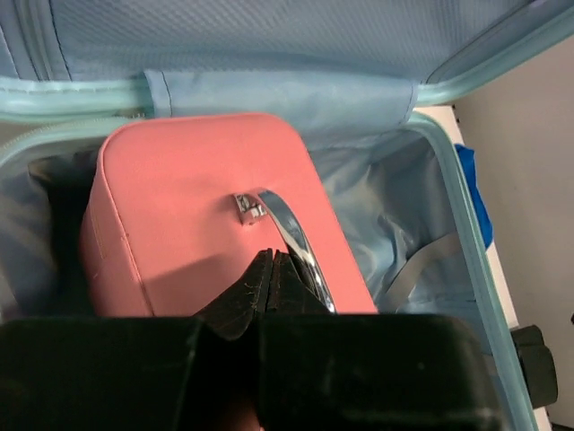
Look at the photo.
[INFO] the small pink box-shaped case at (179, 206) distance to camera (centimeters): 16.2
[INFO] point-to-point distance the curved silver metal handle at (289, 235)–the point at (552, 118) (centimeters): 69.8
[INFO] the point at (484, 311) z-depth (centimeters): 38.8
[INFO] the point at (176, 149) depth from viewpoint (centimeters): 17.2
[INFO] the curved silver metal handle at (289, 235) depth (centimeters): 14.1
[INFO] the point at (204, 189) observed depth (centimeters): 17.2
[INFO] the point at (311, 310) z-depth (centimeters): 8.5
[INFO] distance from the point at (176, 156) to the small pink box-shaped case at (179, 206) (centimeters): 2.6
